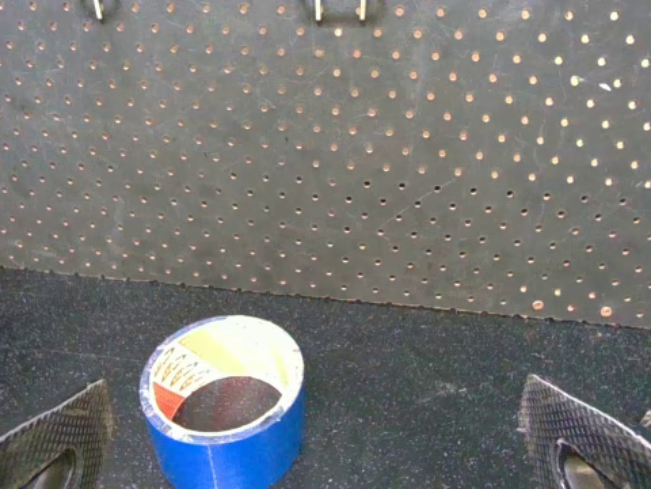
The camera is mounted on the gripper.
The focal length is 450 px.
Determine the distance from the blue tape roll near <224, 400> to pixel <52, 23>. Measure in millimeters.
291 mm

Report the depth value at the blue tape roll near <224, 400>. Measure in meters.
0.283 m

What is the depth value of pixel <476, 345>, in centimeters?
33.4 cm

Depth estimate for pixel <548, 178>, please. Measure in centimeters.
31.5 cm

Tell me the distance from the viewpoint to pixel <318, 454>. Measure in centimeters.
25.2 cm

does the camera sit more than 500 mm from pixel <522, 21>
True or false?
False

